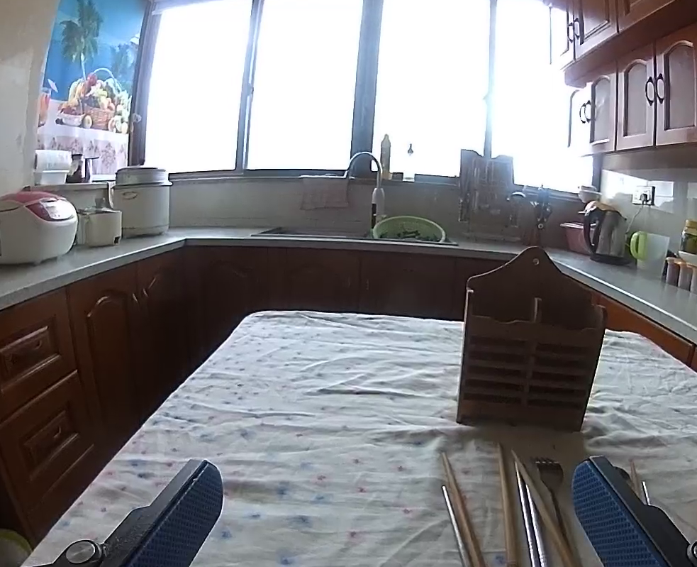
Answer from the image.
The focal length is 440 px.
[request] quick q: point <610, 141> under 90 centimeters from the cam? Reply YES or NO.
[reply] NO
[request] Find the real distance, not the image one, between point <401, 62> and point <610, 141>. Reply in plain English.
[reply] Close to 121.0 centimeters.
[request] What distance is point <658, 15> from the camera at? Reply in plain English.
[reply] Its depth is about 92.5 centimeters.
